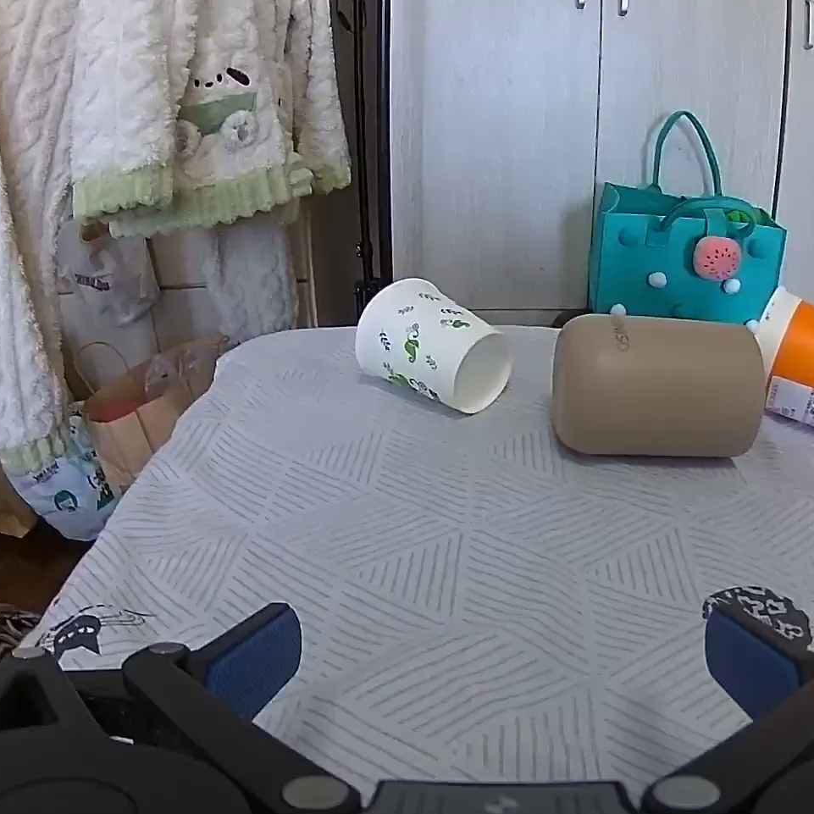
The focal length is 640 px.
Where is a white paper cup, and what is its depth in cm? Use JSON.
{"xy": [420, 342], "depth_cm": 36.4}
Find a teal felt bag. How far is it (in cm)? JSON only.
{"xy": [656, 242], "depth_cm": 86.1}
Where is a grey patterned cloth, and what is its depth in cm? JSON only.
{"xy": [495, 595], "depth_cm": 25.1}
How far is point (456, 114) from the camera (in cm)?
92.0
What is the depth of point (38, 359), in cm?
69.5
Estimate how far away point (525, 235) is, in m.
1.038
